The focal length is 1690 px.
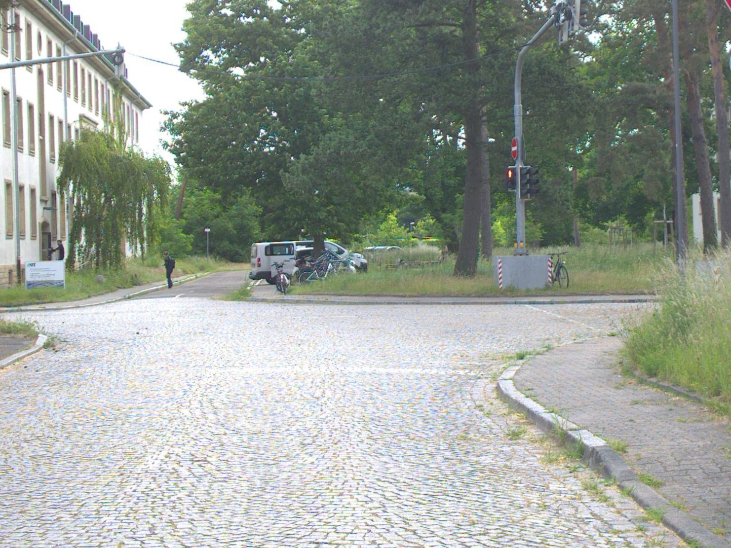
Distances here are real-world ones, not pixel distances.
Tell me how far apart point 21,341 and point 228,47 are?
4053 centimetres

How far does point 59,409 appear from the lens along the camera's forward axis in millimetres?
16273

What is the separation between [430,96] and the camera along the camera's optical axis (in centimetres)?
5249

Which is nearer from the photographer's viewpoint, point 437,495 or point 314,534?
point 314,534

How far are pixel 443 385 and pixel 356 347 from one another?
6.02m

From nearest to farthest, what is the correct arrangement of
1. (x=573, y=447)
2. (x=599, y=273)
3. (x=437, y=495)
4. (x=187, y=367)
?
1. (x=437, y=495)
2. (x=573, y=447)
3. (x=187, y=367)
4. (x=599, y=273)

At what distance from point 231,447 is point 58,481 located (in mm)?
1834

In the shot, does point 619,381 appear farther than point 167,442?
Yes

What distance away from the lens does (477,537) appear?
8.64 metres

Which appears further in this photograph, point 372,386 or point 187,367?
point 187,367

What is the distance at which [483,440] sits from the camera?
43.7 feet

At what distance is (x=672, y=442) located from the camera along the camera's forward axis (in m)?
12.0

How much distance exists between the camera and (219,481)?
1115 centimetres

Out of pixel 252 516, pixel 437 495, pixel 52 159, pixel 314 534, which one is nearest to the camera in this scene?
pixel 314 534

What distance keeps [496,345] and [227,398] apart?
29.5 ft

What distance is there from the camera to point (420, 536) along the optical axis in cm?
885

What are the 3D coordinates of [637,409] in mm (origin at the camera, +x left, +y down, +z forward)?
(-2308, 1141, 14365)

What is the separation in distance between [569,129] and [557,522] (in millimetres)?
46481

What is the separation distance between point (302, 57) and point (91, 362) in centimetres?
4121

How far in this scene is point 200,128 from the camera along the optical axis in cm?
6602

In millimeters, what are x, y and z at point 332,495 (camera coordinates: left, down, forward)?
(199, 1343, 10292)

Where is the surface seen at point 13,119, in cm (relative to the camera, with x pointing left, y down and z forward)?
(1305, -569, 6247)

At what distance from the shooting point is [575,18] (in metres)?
39.6
